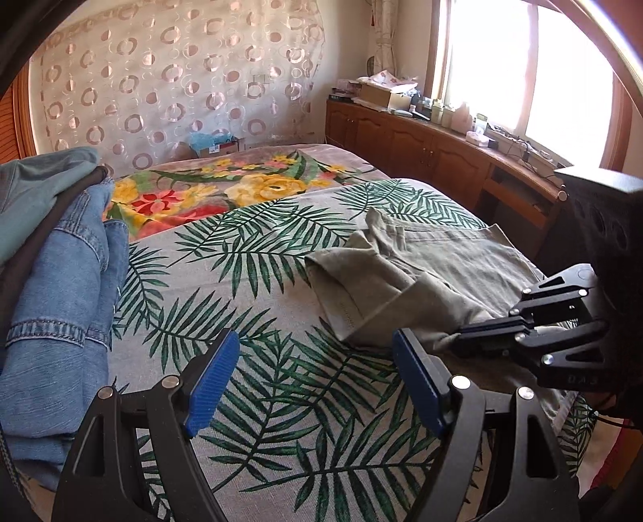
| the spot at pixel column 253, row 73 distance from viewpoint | 134.9 cm. |
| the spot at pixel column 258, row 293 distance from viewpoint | 20.0 cm. |
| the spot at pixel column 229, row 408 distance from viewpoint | 13.2 cm. |
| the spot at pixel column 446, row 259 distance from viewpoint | 24.4 cm. |
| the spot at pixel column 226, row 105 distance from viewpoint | 144.7 cm. |
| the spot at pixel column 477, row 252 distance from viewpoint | 26.0 cm. |
